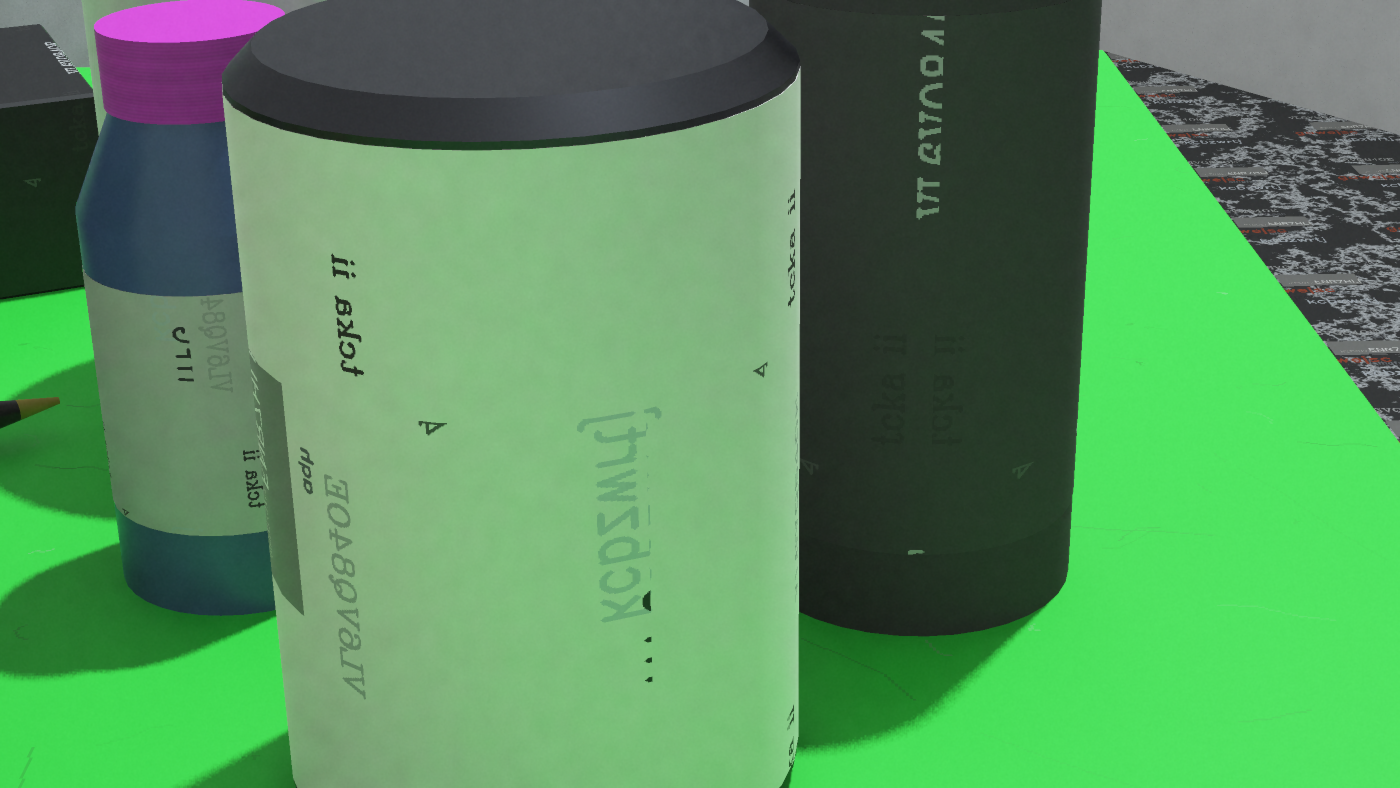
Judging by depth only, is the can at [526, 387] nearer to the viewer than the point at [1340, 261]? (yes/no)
Yes
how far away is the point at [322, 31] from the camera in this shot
Its depth is about 0.28 metres.
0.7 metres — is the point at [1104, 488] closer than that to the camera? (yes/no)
Yes
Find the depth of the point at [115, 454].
It's roughly 0.36 metres from the lens.
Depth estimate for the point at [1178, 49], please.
About 4.25 metres from the camera.
